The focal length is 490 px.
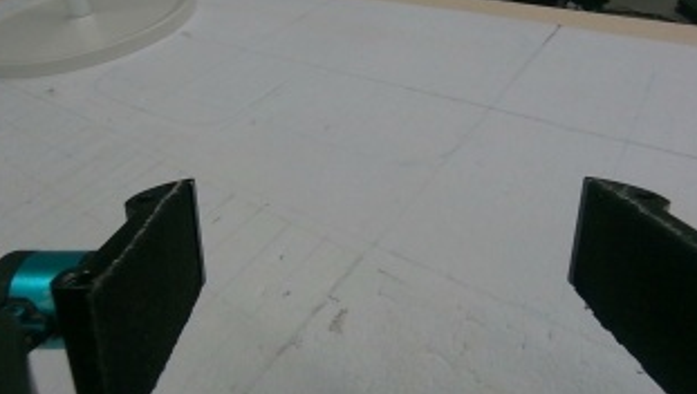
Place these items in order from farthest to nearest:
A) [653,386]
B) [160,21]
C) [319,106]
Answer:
[160,21] > [319,106] > [653,386]

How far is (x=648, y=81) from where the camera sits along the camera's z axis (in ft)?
0.941

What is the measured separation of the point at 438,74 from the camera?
0.315 metres

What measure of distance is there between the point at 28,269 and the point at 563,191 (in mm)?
210

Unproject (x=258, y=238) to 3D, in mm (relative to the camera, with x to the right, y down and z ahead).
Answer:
(-40, 18, 217)

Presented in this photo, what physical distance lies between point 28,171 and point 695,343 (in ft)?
1.029

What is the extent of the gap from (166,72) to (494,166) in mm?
251

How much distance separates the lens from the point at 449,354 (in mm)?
167

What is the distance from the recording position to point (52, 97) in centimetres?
34.7

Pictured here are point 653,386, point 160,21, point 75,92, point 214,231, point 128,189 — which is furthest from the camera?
point 160,21

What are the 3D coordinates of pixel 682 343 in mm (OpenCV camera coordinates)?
(51, 22, 76)

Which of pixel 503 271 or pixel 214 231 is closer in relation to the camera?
pixel 503 271

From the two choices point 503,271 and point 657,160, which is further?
point 657,160

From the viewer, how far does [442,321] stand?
177 mm

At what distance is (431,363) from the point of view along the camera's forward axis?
0.542ft

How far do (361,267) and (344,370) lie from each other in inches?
1.78

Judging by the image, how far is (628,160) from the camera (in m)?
0.236

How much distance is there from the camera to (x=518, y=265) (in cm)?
19.3

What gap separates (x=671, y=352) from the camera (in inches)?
3.07

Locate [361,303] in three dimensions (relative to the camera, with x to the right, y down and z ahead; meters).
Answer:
(0.005, 0.040, 0.186)

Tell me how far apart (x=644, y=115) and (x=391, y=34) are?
0.606 ft

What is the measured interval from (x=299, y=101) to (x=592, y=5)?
3.257 feet

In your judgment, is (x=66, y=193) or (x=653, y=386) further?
(x=66, y=193)
